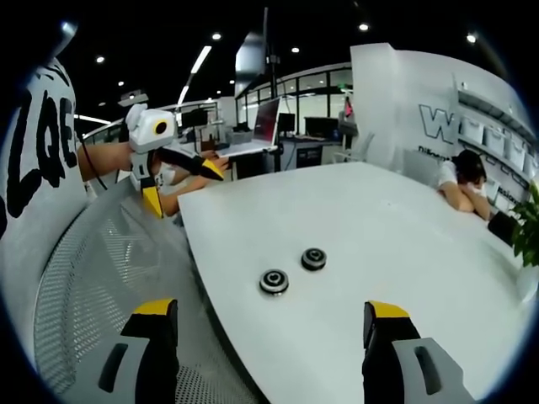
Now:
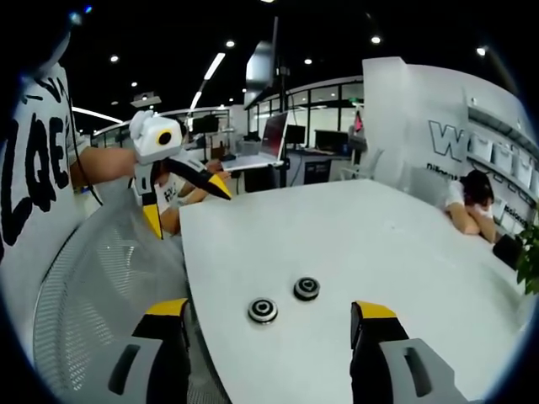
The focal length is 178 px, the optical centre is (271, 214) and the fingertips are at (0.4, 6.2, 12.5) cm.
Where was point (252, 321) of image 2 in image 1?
[264, 293]
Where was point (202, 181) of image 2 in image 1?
[196, 166]
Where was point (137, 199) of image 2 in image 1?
[135, 185]
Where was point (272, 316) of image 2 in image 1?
[284, 286]
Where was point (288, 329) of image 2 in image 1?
[299, 299]
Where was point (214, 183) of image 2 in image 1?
[207, 166]
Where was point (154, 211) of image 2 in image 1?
[153, 192]
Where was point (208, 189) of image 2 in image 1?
[203, 174]
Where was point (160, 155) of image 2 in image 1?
[156, 144]
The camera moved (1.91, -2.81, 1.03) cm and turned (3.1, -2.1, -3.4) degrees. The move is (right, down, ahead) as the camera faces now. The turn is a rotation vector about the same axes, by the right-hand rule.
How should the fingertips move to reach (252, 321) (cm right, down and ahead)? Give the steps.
Same point in image 1: (264, 293)
Lens distortion: too large to triangulate
Depth ≈ 22.8 cm
Right of the camera ≈ -2.8 cm
Down from the camera ≈ 15.9 cm
Offset = (right, down, depth) - fingertips = (-2.8, 15.9, 22.8) - (0.4, 6.2, 12.5) = (-3.2, 9.7, 10.3) cm
Between the fingers? no
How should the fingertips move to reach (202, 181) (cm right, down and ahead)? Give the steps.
Same point in image 1: (196, 166)
Lens distortion: small
With the camera's turn undone = (196, 166) rotated by (-3.1, 2.1, 3.4) degrees = (207, 173)
Disparity in y = 173 - 181 = -8 px, too small to triangulate
Depth ≈ 26.2 cm
Right of the camera ≈ -10.8 cm
Down from the camera ≈ -5.1 cm
Offset = (right, down, depth) - fingertips = (-10.8, -5.1, 26.2) - (0.4, 6.2, 12.5) = (-11.2, -11.3, 13.7) cm
Between the fingers? no
